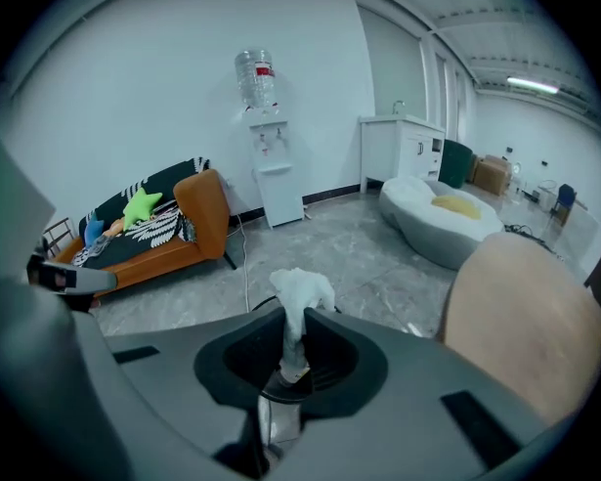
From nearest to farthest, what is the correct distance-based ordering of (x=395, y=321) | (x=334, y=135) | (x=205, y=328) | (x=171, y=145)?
(x=205, y=328)
(x=395, y=321)
(x=171, y=145)
(x=334, y=135)

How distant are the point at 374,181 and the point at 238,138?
1.537 meters

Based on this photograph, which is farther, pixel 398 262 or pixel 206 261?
pixel 206 261

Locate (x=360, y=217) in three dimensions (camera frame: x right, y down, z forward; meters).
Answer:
(0.481, -0.183, 1.137)

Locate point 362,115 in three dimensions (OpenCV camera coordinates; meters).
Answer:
(0.626, -1.242, 1.149)

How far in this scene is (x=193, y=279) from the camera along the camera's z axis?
771mm

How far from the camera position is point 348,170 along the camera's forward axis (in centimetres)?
142.1

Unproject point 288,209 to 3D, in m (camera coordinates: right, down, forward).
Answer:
(-0.089, -0.235, 1.107)

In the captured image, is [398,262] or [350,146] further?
[350,146]

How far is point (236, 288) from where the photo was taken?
69.8 centimetres

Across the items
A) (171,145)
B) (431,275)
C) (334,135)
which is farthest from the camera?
(334,135)

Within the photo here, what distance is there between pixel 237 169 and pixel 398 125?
1344mm

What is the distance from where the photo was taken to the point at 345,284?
2.145 ft

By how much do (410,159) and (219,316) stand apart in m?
1.796

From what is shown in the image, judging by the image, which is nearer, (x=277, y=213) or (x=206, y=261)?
(x=206, y=261)

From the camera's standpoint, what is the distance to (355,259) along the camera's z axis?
77.5 centimetres

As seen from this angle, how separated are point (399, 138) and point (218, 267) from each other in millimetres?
1641

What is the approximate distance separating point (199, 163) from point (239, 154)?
312mm

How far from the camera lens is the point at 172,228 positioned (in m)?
0.530

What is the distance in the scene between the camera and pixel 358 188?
5.196ft

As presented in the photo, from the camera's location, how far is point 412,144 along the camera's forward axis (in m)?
0.971

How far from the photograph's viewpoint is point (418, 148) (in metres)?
1.019

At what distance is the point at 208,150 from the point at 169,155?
12.40 inches
